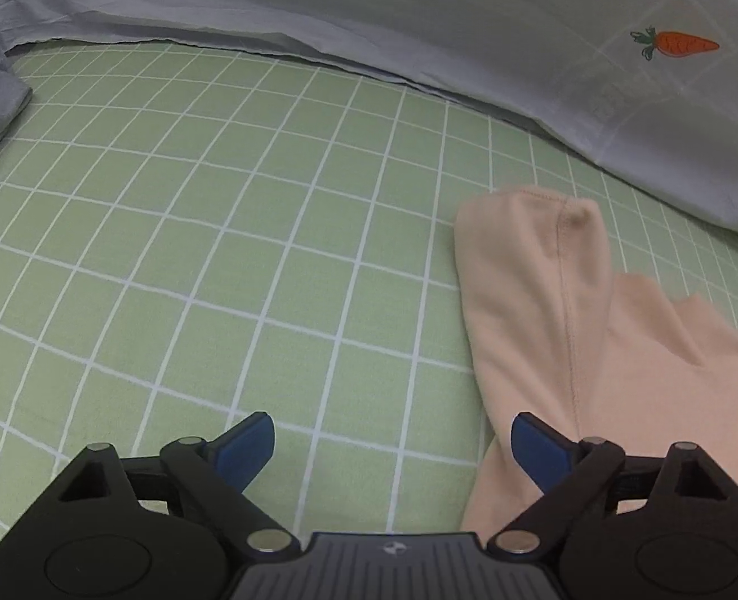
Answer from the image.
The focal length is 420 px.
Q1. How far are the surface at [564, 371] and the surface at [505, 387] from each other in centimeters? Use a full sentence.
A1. The surface at [564, 371] and the surface at [505, 387] sit about 3.0 centimetres from each other.

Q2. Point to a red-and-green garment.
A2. I don't see the red-and-green garment anywhere in the frame.

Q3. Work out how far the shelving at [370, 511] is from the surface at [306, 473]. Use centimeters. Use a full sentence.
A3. I can't tell, because I don't see any shelving.

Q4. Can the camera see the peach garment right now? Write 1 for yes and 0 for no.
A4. 1

